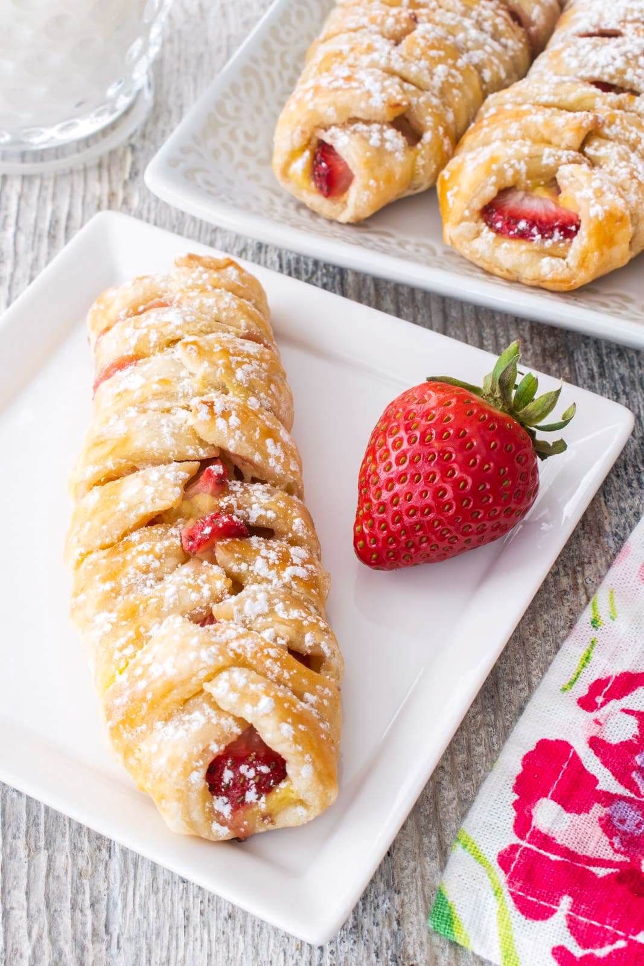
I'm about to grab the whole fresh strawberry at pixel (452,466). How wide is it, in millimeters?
I'd put it at 35 millimeters.
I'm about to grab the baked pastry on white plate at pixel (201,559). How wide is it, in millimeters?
I'd put it at 48 millimeters.
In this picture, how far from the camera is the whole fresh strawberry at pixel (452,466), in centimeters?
It's roughly 32.2 centimeters from the lens.
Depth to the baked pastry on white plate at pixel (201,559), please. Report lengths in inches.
Maybe 12.4 inches.
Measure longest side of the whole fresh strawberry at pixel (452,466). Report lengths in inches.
About 2.0 inches.
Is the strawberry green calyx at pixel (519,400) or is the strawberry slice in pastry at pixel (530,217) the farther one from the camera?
The strawberry slice in pastry is farther.
